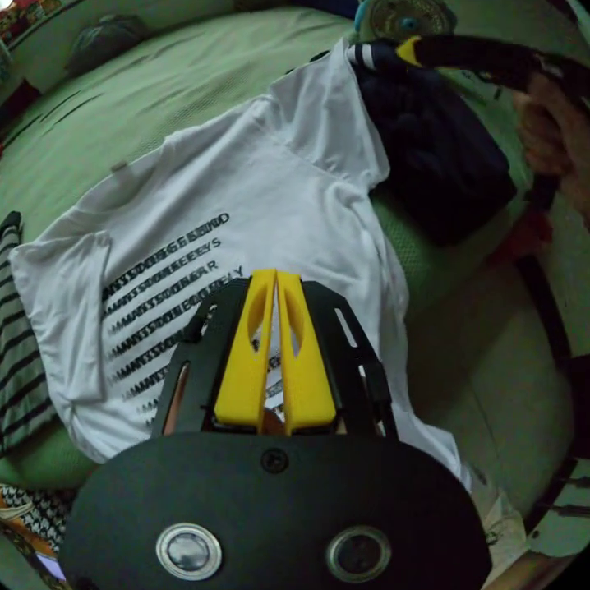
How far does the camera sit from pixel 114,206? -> 28.0 cm or so.
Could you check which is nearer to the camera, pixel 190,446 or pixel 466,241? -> The nearer one is pixel 190,446.
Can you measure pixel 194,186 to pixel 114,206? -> That's roughly 13.9 cm.
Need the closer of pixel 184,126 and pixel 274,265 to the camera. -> Pixel 274,265.
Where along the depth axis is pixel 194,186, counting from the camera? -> Depth: 30.1 cm.
